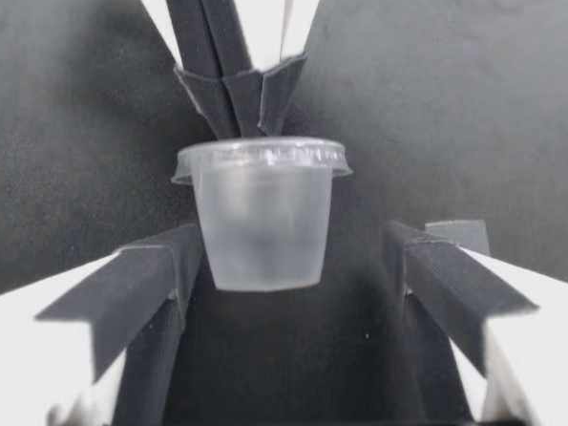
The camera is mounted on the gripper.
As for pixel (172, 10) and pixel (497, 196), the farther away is pixel (497, 196).
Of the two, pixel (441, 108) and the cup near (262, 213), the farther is pixel (441, 108).
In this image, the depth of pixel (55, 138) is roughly 176 mm.
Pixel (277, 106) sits 141 mm from the camera.
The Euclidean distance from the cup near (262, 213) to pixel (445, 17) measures 113 mm.
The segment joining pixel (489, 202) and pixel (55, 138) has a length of 128 mm.
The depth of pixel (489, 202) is 179 mm.
